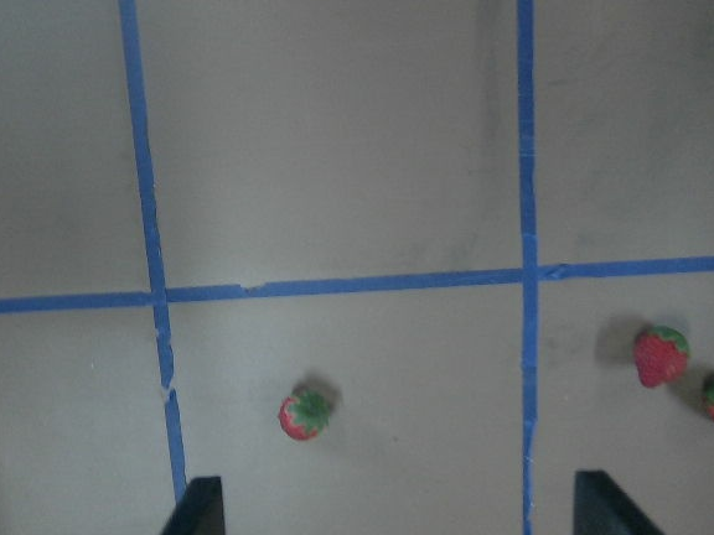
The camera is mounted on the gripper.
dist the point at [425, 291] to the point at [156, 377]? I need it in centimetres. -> 18.8cm.
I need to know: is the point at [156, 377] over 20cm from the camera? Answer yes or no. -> Yes.
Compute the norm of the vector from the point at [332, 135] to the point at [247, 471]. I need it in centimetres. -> 23.4cm.
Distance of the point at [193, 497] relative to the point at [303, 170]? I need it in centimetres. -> 25.9cm.
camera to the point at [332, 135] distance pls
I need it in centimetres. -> 36.1cm.
